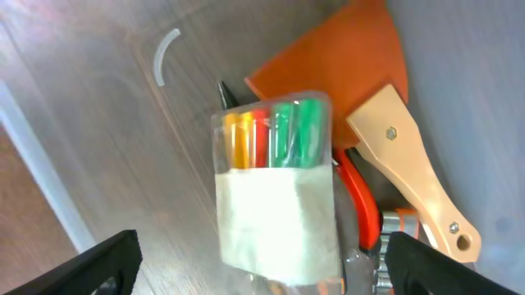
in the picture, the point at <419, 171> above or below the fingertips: Above.
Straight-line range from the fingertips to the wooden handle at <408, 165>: 0.120 m.
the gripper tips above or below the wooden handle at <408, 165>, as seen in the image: Below.
